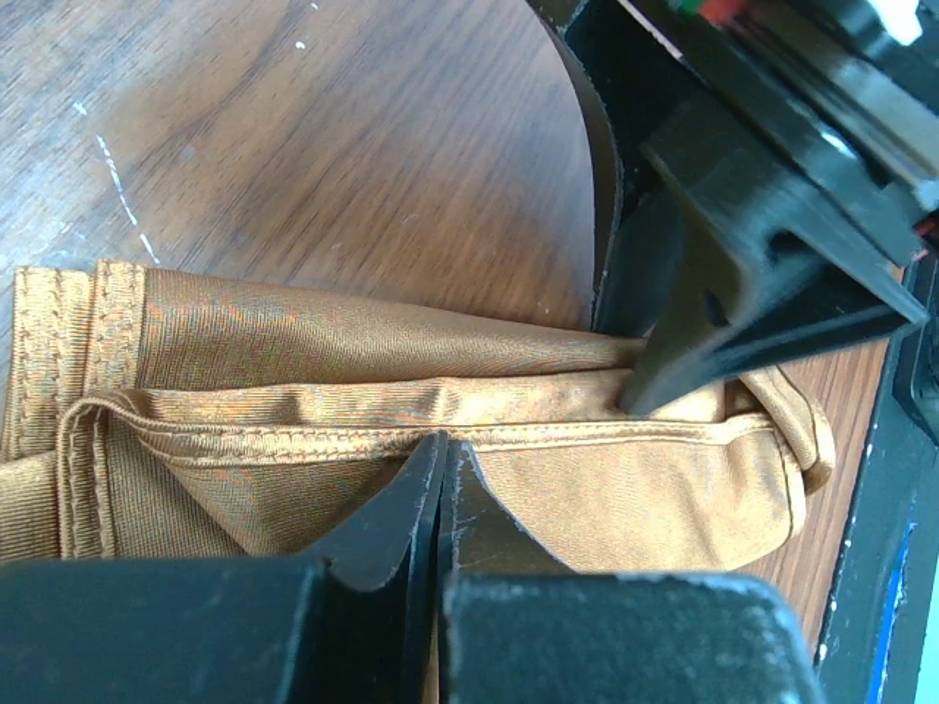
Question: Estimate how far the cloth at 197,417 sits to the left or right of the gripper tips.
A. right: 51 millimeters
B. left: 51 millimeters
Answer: B

